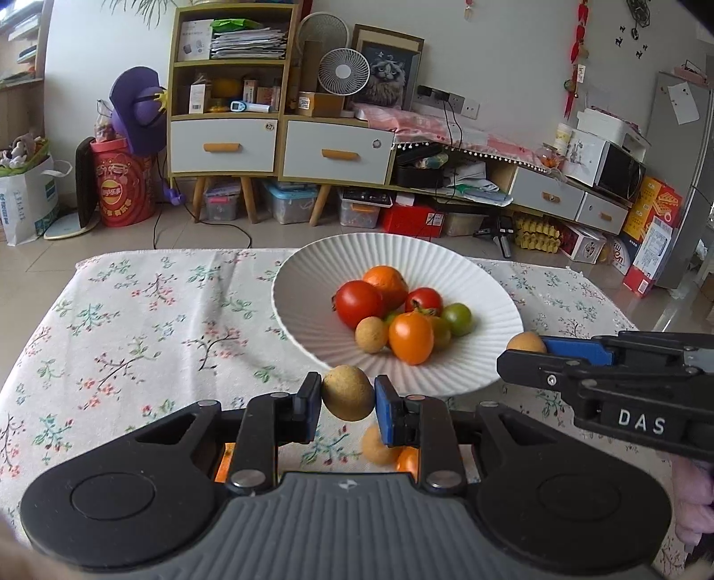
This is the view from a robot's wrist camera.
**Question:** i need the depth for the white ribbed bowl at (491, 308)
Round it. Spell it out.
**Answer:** twenty-eight centimetres

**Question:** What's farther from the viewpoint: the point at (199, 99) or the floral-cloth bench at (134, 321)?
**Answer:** the point at (199, 99)

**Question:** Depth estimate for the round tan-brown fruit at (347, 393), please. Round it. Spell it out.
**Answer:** fourteen centimetres

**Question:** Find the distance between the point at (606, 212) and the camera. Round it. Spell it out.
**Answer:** one hundred thirty-three centimetres

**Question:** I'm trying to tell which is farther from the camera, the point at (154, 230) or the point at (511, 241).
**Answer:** the point at (511, 241)

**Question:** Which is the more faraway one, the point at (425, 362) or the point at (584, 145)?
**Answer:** the point at (584, 145)

